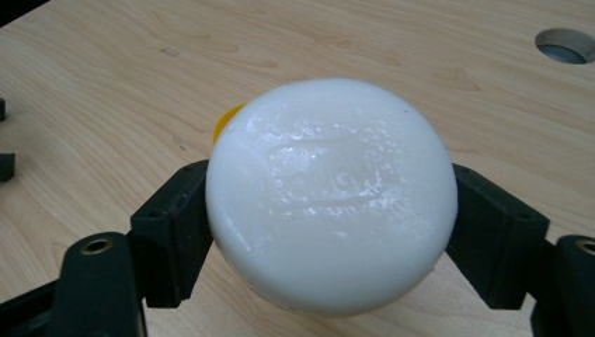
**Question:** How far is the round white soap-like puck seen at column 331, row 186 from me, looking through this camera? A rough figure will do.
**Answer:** 7 cm

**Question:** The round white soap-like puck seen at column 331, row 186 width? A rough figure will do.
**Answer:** 6 cm

